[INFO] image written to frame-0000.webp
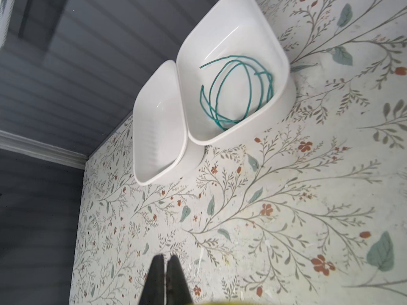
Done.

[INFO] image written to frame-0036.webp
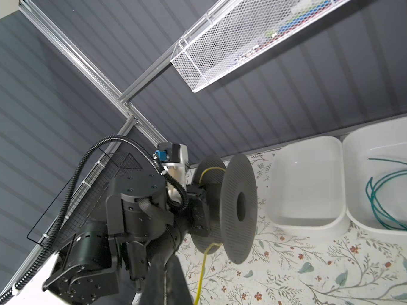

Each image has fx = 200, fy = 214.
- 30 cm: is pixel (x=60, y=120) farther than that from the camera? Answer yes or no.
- yes
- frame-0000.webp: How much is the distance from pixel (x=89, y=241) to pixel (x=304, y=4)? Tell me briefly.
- The distance is about 75.5 cm.
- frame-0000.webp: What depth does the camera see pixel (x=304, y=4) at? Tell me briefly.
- The camera is 33.9 cm from pixel (x=304, y=4).
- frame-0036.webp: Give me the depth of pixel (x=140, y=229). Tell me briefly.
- The depth is 21.6 cm.
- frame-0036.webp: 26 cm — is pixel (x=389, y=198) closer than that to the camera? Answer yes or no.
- no
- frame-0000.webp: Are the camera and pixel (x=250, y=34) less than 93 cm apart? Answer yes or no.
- yes
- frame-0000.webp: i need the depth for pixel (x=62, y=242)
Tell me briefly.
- It's about 66.4 cm away.
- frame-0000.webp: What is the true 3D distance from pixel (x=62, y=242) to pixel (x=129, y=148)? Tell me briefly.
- Close to 45.2 cm.
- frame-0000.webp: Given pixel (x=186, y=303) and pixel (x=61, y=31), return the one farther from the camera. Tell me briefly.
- It's pixel (x=61, y=31).
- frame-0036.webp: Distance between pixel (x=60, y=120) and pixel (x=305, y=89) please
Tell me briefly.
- Somewhere around 81.2 cm.
